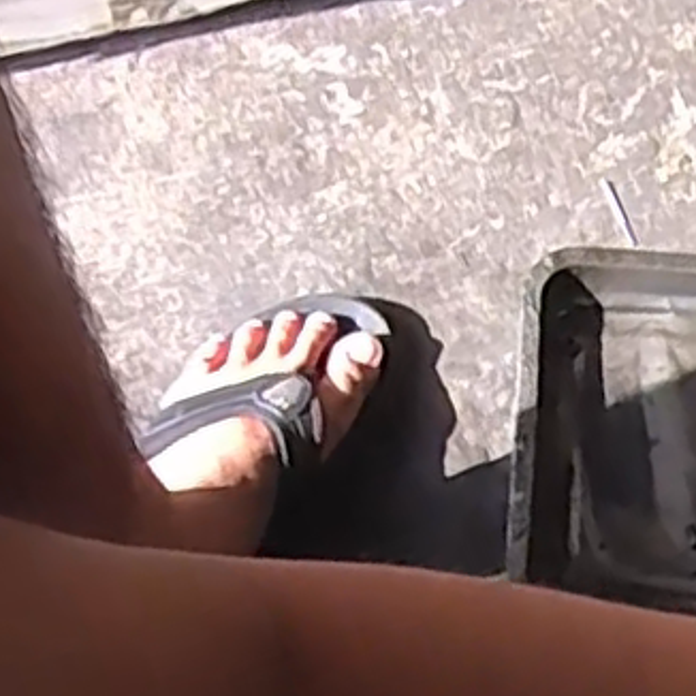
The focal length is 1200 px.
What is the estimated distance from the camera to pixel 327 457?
719 mm

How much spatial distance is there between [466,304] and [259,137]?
0.621 ft

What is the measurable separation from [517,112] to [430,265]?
13.1cm

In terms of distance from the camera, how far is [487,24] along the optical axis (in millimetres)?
866

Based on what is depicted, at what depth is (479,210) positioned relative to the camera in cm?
81.7

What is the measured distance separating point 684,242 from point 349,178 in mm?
231

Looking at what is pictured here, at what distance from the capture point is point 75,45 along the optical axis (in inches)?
34.59

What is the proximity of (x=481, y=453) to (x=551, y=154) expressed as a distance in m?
0.220

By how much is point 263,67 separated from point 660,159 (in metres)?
0.284

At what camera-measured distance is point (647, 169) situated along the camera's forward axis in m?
0.823

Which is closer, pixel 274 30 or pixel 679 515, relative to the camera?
pixel 679 515

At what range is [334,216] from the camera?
2.704 ft

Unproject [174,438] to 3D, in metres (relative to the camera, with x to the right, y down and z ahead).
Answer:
(-0.099, 0.052, 0.697)

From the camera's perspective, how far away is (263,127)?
0.852 metres

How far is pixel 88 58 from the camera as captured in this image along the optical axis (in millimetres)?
884

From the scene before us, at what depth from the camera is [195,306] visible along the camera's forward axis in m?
0.807

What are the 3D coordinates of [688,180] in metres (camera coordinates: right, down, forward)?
(0.234, -0.115, 0.817)

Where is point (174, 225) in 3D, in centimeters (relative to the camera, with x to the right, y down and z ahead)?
(-11.6, -8.2, 83.5)

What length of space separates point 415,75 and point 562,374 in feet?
0.805

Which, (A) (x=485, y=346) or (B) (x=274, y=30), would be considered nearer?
(A) (x=485, y=346)
